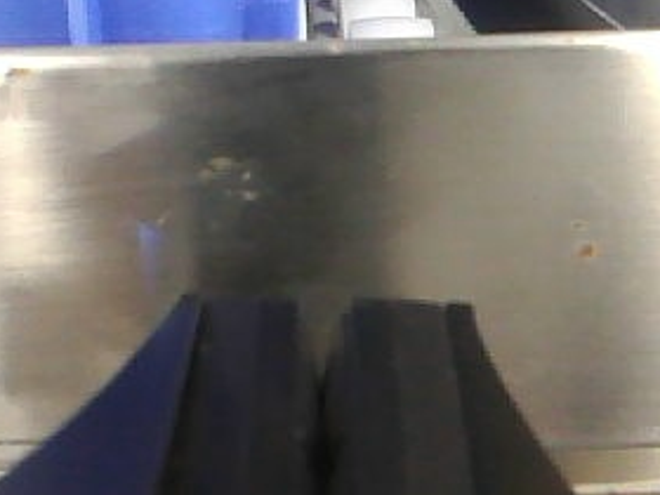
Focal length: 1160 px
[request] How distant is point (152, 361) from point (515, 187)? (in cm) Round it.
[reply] It comes to 9 centimetres.
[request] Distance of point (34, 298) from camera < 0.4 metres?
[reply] yes
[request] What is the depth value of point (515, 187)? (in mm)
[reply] It's roughly 176 millimetres from the lens.
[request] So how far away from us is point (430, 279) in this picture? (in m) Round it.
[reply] It's about 0.18 metres away.
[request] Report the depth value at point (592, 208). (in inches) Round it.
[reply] Close to 7 inches.
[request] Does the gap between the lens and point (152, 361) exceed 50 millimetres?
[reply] yes
